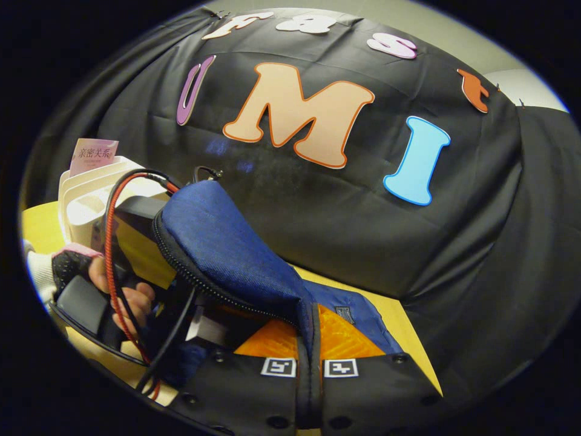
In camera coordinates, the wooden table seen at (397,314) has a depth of 46.7 cm.
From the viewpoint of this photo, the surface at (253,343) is 7.9 cm away.
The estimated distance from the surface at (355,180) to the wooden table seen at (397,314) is 48.4 cm.
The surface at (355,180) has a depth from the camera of 49.4 cm.
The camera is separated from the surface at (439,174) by 44.6 cm.
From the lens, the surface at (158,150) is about 59.1 cm away.
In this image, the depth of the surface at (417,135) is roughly 43.1 cm.
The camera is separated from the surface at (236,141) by 52.4 cm.
